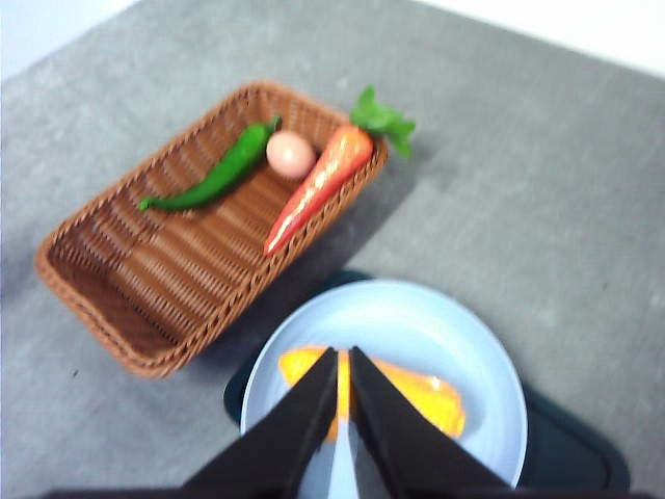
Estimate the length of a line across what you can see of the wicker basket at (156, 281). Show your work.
Physical span ≈ 28.6 cm
Edge pixels: (89, 327), (325, 108)
Span in the image = √((325 − 89)² + (327 − 108)²) = 322 px
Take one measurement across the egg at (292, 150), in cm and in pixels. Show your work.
Physical span ≈ 4.4 cm
Edge pixels: (277, 173), (302, 136)
Span in the image = √((302 − 277)² + (173 − 136)²) = 45 px
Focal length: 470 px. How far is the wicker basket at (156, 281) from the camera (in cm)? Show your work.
Depth = focal length × physical span ÷ span in the image = 470 × 28.6 ÷ 322 = 41.7 cm
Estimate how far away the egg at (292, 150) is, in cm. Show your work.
Depth = focal length × physical span ÷ span in the image = 470 × 4.4 ÷ 45 = 46.0 cm
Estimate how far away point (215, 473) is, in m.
0.068
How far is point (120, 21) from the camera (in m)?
0.743
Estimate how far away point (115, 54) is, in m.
0.687
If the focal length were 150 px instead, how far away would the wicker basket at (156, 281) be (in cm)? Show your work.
Depth = focal length × physical span ÷ span in the image = 150 × 28.6 ÷ 322 = 13.3 cm
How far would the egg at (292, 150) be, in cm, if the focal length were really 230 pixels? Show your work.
Depth = focal length × physical span ÷ span in the image = 230 × 4.4 ÷ 45 = 22.5 cm
